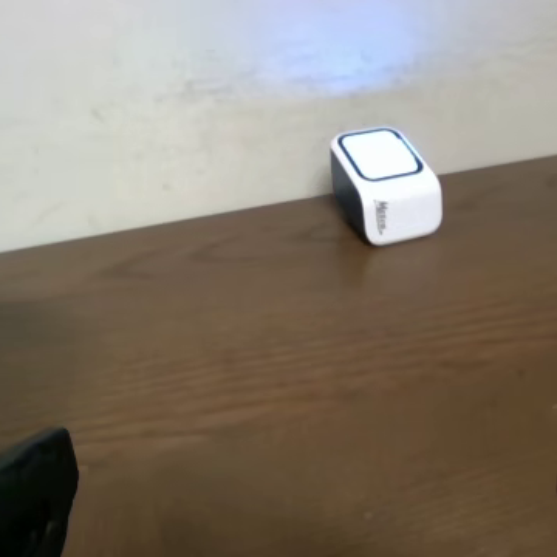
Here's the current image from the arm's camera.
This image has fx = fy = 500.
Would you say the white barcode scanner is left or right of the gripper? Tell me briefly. Right, no doubt.
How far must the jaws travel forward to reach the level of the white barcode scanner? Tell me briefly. Approx. 41.7 centimeters.
